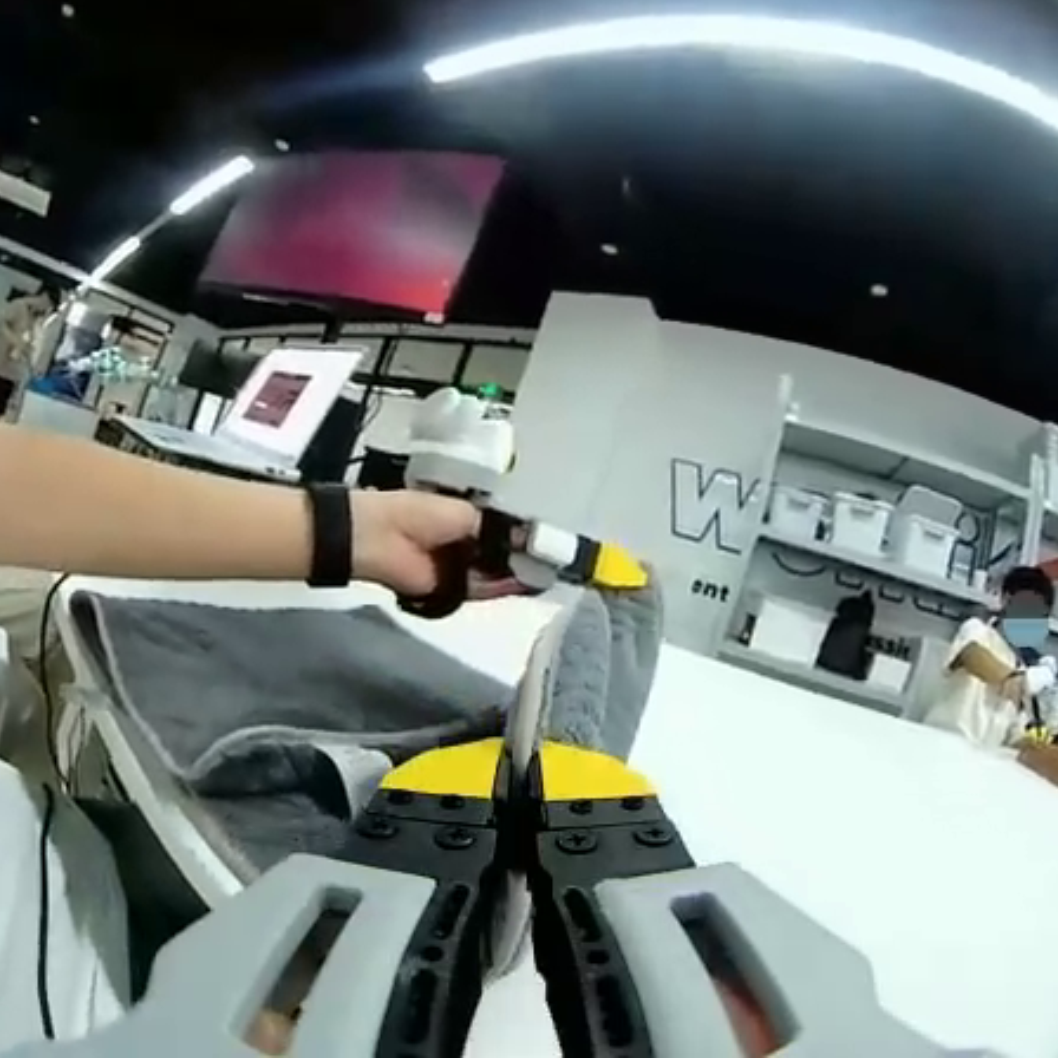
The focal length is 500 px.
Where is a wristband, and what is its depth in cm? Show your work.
Position in the image: (331, 530)
Edge pixels: (328, 484), (331, 586)
Size in the image = √((331 − 328)² + (586 − 484)²) = 102 px
True size ≈ 6.4 cm
Distance = focal length × true size / size in the image = 500 × 6.4 / 102 = 31.4 cm
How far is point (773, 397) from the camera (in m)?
2.652
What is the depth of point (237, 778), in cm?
19.6
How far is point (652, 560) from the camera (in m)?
2.791
